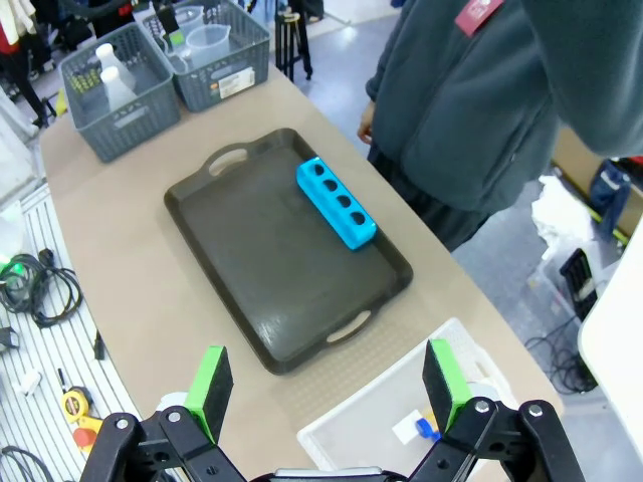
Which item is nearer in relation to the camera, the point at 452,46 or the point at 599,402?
the point at 452,46

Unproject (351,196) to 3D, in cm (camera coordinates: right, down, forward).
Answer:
(4.8, -8.6, 60.1)

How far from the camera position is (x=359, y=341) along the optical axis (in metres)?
0.57

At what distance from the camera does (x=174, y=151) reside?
69.1 cm

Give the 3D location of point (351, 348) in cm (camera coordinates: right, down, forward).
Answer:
(4.6, 16.0, 56.6)

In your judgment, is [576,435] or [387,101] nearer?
[387,101]

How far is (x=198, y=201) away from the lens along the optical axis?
2.116 ft

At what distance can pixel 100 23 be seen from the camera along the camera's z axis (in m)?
1.31

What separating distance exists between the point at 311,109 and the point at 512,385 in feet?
2.22

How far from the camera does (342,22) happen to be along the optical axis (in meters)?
2.32

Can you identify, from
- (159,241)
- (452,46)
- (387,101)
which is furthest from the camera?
(387,101)

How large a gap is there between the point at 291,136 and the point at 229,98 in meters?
0.20

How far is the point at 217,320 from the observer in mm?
568

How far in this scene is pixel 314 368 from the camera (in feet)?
1.81

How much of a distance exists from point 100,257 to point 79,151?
0.29m

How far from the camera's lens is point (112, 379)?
629mm

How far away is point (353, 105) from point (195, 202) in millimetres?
1572

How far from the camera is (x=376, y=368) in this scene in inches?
21.88

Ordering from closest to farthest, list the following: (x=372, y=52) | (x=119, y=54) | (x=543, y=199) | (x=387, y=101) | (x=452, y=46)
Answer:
1. (x=452, y=46)
2. (x=387, y=101)
3. (x=119, y=54)
4. (x=543, y=199)
5. (x=372, y=52)

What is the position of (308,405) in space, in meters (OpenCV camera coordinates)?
(-0.020, 0.241, 0.527)

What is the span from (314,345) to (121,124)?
0.55 m

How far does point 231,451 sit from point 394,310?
0.35 meters
